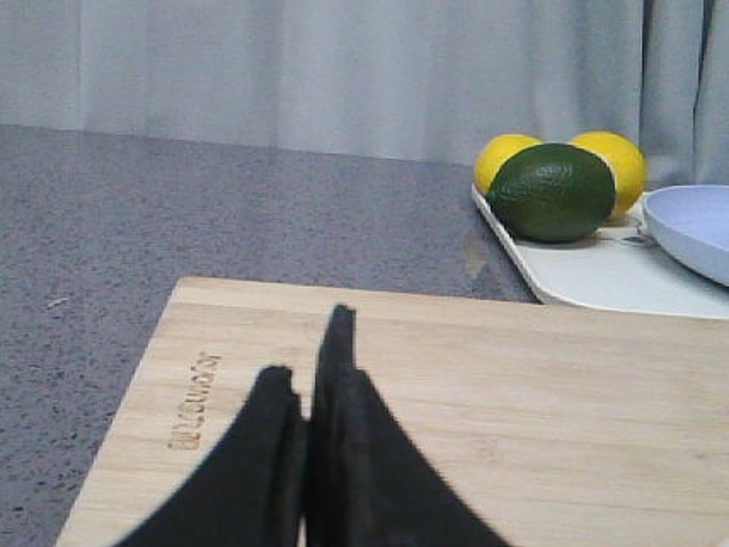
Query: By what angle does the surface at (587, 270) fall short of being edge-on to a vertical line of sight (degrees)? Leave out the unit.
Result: 89
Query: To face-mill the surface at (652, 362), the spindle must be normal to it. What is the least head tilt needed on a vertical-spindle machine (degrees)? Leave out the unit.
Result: 0
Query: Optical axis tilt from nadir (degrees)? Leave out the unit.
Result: 70
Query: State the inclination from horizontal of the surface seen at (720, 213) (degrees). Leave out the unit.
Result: 46
